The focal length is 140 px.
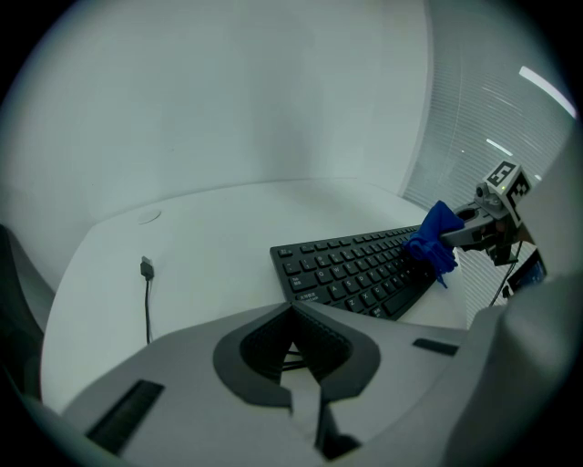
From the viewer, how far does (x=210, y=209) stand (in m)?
0.270

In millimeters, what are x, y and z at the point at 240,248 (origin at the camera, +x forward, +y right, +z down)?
(195, -77, 23)

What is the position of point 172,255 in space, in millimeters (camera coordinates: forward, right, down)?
(162, -173, 33)

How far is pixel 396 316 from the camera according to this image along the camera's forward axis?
12.2 cm

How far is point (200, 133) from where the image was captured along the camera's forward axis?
0.252m

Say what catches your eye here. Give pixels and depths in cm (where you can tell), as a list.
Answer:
- cloth (435,238)
- keyboard (354,268): 15.2 cm

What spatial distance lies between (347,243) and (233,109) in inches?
15.93

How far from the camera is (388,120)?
0.528m

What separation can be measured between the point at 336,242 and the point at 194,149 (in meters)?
0.380

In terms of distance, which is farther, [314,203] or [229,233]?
[314,203]

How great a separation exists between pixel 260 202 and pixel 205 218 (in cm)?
12.9

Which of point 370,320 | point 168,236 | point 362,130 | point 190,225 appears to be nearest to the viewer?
point 370,320

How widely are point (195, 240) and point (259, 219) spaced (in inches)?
4.72

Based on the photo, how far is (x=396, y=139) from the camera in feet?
1.778

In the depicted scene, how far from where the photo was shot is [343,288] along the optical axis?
13.7 centimetres

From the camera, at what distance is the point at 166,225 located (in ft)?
0.682

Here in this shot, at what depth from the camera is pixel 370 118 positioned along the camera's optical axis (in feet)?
1.829

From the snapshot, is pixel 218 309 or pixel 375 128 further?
pixel 375 128
